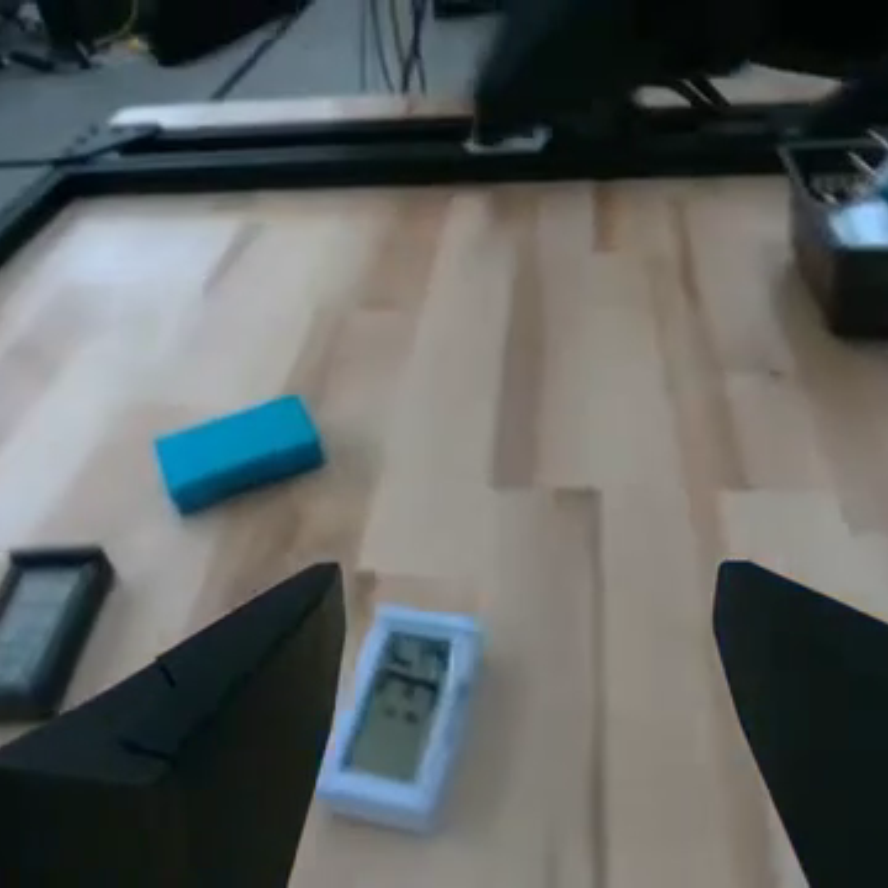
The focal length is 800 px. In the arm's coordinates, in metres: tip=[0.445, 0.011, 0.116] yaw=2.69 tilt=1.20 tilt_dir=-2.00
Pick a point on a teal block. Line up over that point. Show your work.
Teal block: pixel (238, 455)
Going straight down, the gripper lands: below the image
Gap right in the image ≈ -0.108 m
Gap up in the image ≈ 0.167 m
Image right, in the arm's axes = (cos(yaw), sin(yaw)) = (cos(2.69), sin(2.69)) = (-0.900, 0.436)
Image up, in the arm's axes = (-sin(yaw), cos(yaw)) = (-0.436, -0.900)
Move = gap right × image right + gap up × image up = -0.108 × (-0.900, 0.436) + 0.167 × (-0.436, -0.900) = (0.024, -0.197) m
Goal = tip + move = (0.445, 0.011) + (0.024, -0.197) = (0.469, -0.186) m
Length of the move = √(0.024² + (-0.197)²) = 0.198 m
Lined up to begin with (within 0.02 m)? 0.198 ≥ 0.02, so no
